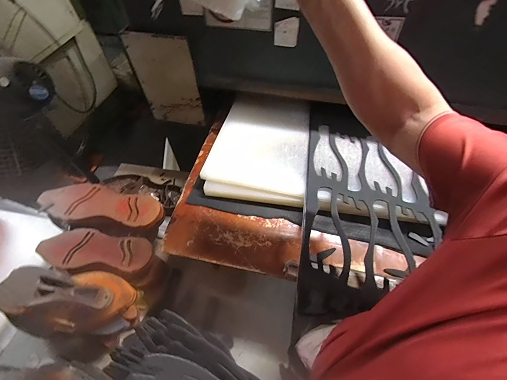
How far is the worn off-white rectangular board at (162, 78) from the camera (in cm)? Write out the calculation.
Edges: (122, 33), (203, 125)
Physical size: about 34.3 cm
Apparent size = sqrt((203 - 122)^2 + (125 - 33)^2) = 123 px
Focal length: about 260 px
Distance = focal length * physical size / apparent size = 260 * 34.3 / 123 = 72.5 cm
